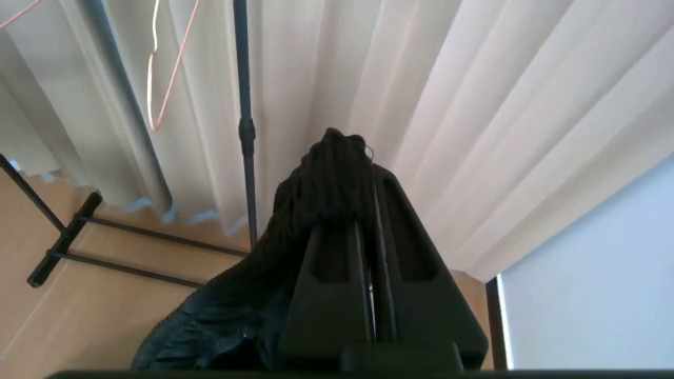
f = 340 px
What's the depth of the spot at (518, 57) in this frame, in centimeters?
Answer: The camera is 69.6 centimeters from the spot at (518, 57).
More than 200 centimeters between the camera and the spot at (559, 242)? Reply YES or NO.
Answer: NO
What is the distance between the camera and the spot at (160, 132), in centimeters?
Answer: The depth is 104.1 centimeters.
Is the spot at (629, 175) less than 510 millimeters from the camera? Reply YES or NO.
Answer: NO
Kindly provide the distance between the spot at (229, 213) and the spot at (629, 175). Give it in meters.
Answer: Somewhere around 1.291 meters.
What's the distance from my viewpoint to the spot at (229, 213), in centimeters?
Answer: Looks like 137.8 centimeters.
